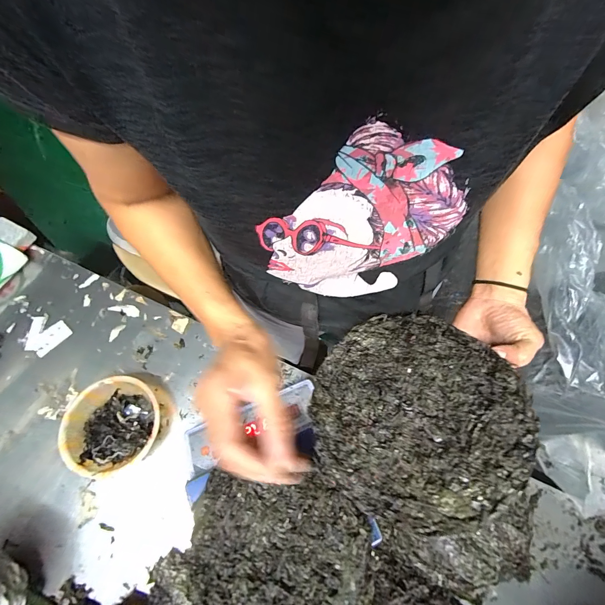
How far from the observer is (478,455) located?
0.282 m

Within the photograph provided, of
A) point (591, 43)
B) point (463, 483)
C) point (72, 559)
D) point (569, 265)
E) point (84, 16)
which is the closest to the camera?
point (84, 16)

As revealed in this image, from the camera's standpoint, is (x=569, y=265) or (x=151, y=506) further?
(x=151, y=506)

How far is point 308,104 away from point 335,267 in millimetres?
137

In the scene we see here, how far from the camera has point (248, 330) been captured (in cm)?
29.2

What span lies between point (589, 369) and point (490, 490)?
0.363 meters

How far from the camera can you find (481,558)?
0.458m

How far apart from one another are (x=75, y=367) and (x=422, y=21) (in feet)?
2.866

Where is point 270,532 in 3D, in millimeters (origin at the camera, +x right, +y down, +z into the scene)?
(-40, 289, 394)

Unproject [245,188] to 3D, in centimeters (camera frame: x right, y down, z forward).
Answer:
(-3.8, -7.6, 20.9)

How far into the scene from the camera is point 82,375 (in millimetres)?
716

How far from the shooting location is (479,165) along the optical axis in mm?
212

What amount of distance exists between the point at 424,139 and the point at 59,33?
19.7 centimetres

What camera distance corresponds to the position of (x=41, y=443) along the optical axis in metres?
0.675

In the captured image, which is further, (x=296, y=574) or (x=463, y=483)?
(x=296, y=574)

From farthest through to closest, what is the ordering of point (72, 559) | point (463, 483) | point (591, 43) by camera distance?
point (72, 559) → point (463, 483) → point (591, 43)

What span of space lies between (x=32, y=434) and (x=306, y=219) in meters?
0.814

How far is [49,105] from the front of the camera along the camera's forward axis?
189mm

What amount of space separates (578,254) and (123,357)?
0.917m

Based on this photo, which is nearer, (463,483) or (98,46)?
(98,46)

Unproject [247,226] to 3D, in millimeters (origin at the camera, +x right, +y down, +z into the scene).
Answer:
(-42, -57, 239)

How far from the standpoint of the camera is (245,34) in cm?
14.2

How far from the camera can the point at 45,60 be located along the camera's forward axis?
156 mm
